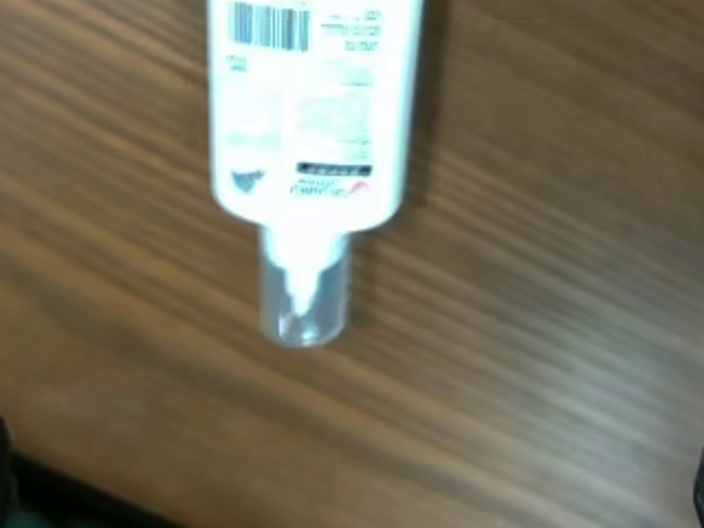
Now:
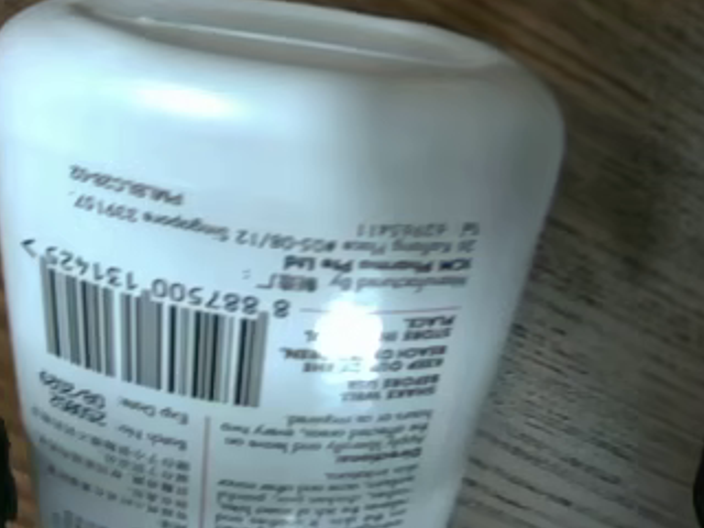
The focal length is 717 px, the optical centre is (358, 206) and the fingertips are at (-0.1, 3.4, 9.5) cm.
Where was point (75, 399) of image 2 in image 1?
[235, 62]
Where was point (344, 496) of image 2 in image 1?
[348, 106]
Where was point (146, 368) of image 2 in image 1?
[264, 37]
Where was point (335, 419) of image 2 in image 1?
[341, 60]
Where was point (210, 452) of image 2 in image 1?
[290, 79]
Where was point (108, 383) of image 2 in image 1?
[249, 48]
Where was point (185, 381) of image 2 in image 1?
[279, 41]
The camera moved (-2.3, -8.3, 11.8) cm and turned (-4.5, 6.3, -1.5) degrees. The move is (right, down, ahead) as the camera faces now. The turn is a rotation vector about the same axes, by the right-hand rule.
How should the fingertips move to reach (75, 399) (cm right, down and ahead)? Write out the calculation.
In image 1: (235, 62)
Lens distortion: small
Without the rotation = (235, 62) rotated by (4.5, -6.3, 1.5) degrees = (153, -7)
Shift in y = -7 - 399 = -406 px
Pixels from centre = -7 - 206 = -213 px
Depth = (focal length · move down - pixels from centre · move ahead) / shift = (717 · (-8.3) - (-213) · 11.8) / (-406) = (-5951.1 - (-2513.4)) / (-406) = -3437.7 / (-406) = 8.5 cm
Right of the camera = (x - centre x) · depth / focal length = (75 - 358) · 8.5 / 717 = -3.4 cm
Down from the camera = (y - centre y) · depth / focal length = (399 - 206) · 8.5 / 717 = 2.3 cm
Offset = (right, down, depth) - fingertips = (-3.4, 2.3, 8.5) - (-0.1, 3.4, 9.5) = (-3.3, -1.1, -1.0) cm
If I closed now, would that point be between the fingertips? maybe
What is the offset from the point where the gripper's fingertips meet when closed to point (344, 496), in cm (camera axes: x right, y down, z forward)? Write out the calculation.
In image 1: (348, 106)
Lens distortion: small
Without the rotation = (348, 106) rotated by (4.5, -6.3, 1.5) degrees = (271, 46)
Shift in y = 46 - 496 = -450 px
Pixels from centre = 46 - 206 = -160 px
Depth = (focal length · move down - pixels from centre · move ahead) / shift = (717 · (-8.3) - (-160) · 11.8) / (-450) = (-5951.1 - (-1888)) / (-450) = -4063.1 / (-450) = 9.0 cm
Right of the camera = (x - centre x) · depth / focal length = (344 - 358) · 9.0 / 717 = -0.2 cm
Down from the camera = (y - centre y) · depth / focal length = (496 - 206) · 9.0 / 717 = 3.6 cm
Offset = (right, down, depth) - fingertips = (-0.2, 3.6, 9.0) - (-0.1, 3.4, 9.5) = (-0.1, 0.2, -0.5) cm
If I closed now, would that point be between the fingertips? yes
